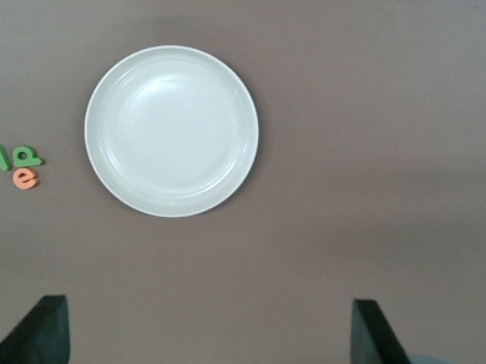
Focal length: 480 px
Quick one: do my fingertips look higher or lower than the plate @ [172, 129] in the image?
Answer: lower
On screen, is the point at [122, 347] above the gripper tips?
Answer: no
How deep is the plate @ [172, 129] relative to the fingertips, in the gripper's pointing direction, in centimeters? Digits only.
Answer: 41.6
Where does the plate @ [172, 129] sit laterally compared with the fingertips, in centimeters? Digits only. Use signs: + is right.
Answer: -7.3
